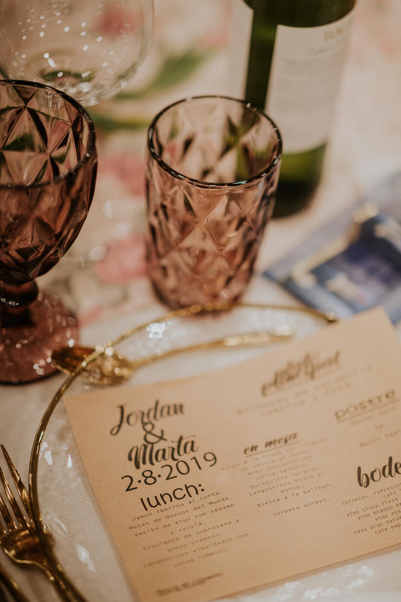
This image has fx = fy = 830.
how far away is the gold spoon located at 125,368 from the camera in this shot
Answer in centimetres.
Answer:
around 46.6 cm
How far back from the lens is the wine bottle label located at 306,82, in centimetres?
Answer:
around 49.6 cm
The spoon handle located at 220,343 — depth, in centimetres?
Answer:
around 48.3 cm
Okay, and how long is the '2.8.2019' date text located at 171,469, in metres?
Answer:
around 0.051 m
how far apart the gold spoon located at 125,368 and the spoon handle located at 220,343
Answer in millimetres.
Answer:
around 58 mm
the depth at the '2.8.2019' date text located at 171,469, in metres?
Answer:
around 0.433 m
